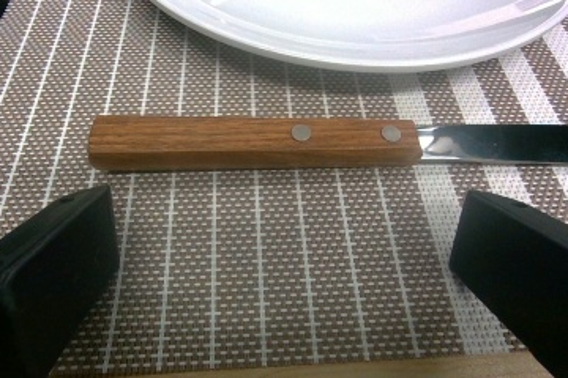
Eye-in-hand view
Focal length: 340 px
Measured from the camera, the white plate @ (x=365, y=35) is 13.2 cm away.
The segment joining the wooden handle @ (x=138, y=144) and the white plate @ (x=365, y=35) has a length of 9.6 cm.
Measured from the camera, the wooden handle @ (x=138, y=144) is 9.8 cm away.
The breadth of the wooden handle @ (x=138, y=144) is about 1.4 cm.
The longest side of the wooden handle @ (x=138, y=144) is approximately 9.6 cm.
